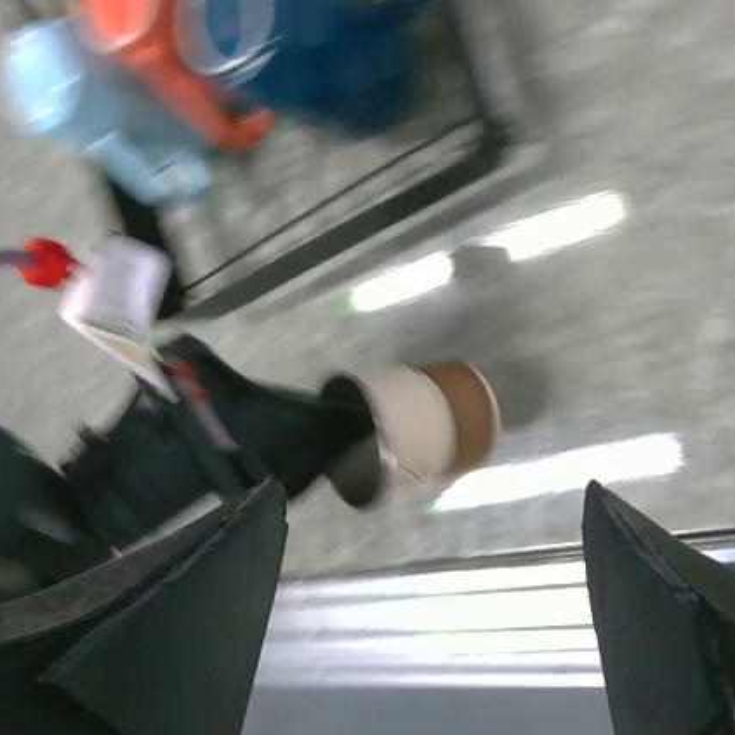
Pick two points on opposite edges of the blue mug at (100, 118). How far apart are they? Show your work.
Real span: about 6.0 cm
Edges: (73, 150), (135, 81)
Apparent span = sqrt((135 - 73)^2 + (150 - 81)^2) = 93 px
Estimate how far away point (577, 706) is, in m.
0.468
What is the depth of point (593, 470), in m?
0.428
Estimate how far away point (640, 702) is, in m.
0.101
